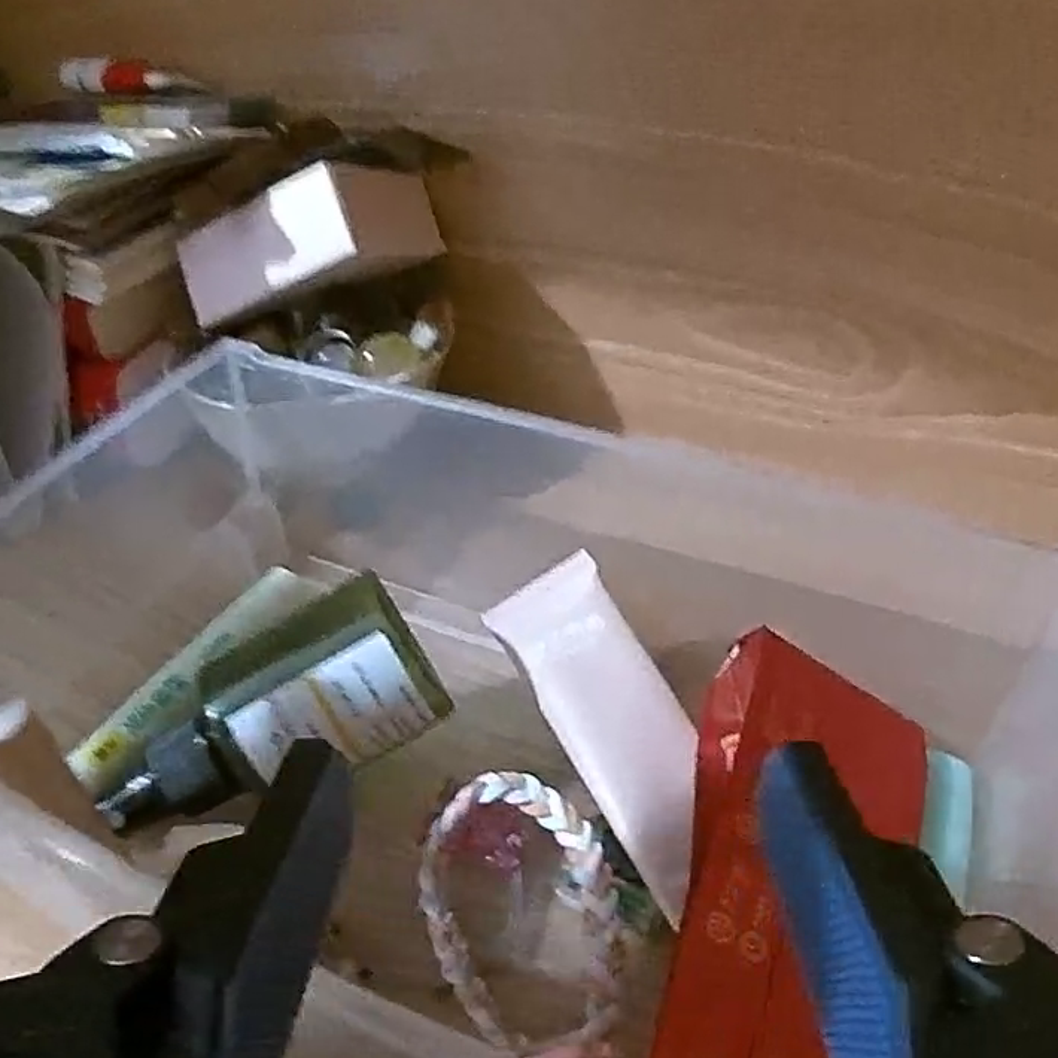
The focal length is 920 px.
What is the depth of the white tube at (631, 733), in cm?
22.6
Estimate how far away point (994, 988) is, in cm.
6.7
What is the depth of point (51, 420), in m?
0.31
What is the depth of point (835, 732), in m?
0.21
